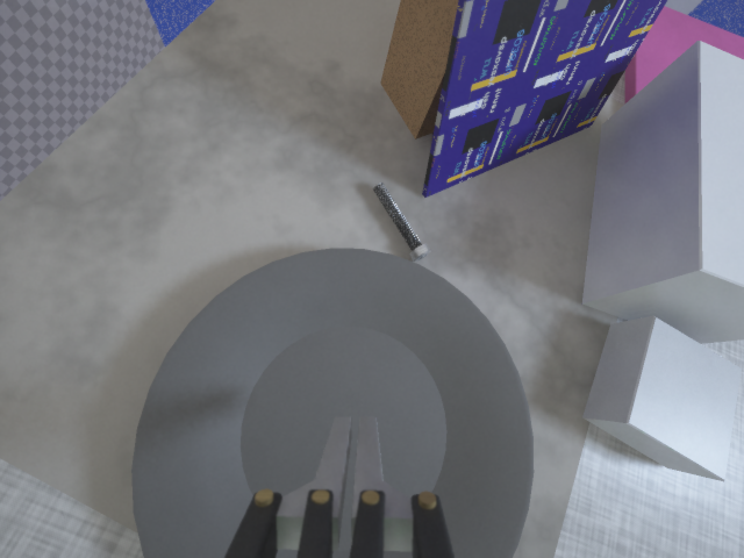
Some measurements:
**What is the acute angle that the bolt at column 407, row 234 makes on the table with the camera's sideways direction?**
59 degrees

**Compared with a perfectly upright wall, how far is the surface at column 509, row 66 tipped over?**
18 degrees

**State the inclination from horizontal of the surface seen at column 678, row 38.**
0 degrees

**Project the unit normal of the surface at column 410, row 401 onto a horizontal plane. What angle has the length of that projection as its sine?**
0 degrees

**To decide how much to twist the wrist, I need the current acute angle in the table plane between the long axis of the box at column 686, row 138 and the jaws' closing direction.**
73 degrees

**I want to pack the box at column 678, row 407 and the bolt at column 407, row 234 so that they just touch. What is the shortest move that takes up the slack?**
0.126 meters

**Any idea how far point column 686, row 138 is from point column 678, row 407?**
0.145 meters

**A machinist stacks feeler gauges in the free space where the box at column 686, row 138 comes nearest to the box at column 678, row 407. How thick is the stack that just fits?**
0.007 meters

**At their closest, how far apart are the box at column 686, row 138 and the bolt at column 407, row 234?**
0.107 meters

